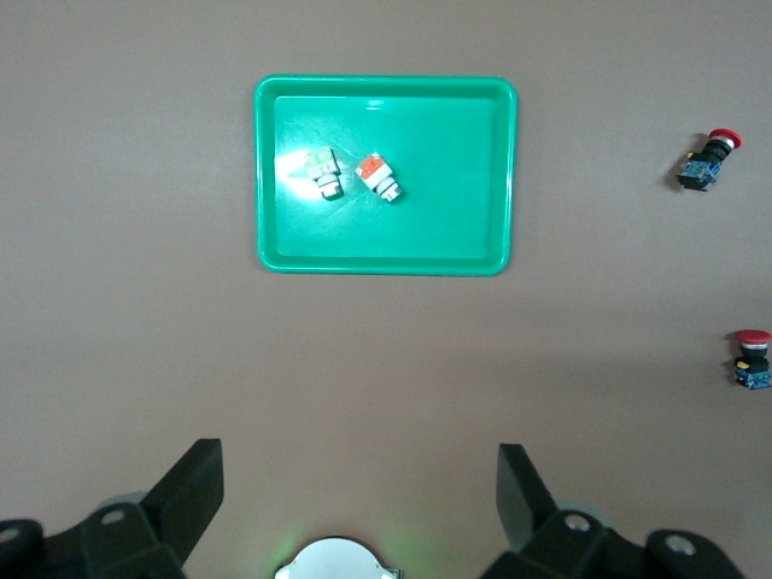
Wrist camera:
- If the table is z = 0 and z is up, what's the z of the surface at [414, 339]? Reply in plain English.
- It's 0 millimeters up.
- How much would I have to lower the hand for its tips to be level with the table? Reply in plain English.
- The tips are 495 millimeters up.
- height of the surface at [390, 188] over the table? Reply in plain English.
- Its height is 27 millimeters.
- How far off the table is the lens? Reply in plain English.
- The camera is at 647 millimeters.
